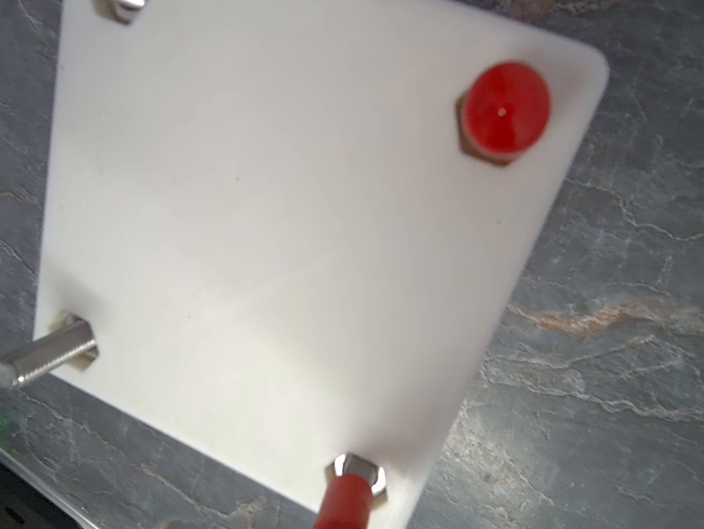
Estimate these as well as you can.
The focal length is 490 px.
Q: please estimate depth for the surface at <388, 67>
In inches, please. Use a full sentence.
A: From the look of it, the surface at <388, 67> is 3.6 inches from the camera.
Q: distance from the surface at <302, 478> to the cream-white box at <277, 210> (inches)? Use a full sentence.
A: The real-world distance between the surface at <302, 478> and the cream-white box at <277, 210> is approximately 2.4 inches.
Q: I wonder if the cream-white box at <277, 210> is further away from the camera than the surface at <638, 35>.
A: No.
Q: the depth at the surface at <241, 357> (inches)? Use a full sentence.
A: In camera coordinates, the surface at <241, 357> has a depth of 4.4 inches.
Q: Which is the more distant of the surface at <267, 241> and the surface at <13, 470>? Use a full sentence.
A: Between the surface at <267, 241> and the surface at <13, 470>, the object deeper in the scene is the surface at <13, 470>.
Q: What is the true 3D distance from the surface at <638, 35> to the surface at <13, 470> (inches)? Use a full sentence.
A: The estimated distance from the surface at <13, 470> to the surface at <638, 35> is 15.6 inches.
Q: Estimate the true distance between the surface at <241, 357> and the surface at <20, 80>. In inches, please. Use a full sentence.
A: Measured point to point, the surface at <241, 357> and the surface at <20, 80> are 8.4 inches apart.
